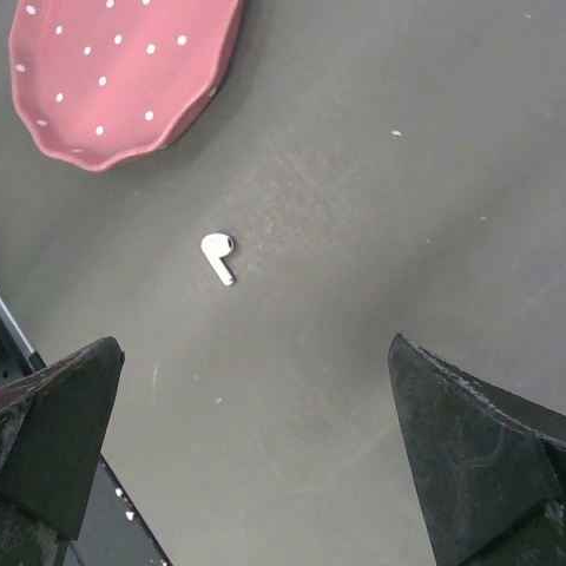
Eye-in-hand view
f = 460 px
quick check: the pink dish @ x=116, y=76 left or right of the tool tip left
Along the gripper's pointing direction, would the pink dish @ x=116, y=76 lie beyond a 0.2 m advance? yes
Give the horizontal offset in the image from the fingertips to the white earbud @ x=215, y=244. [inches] left 1.0 in
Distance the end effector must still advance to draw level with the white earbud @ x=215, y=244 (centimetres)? 11.8 cm
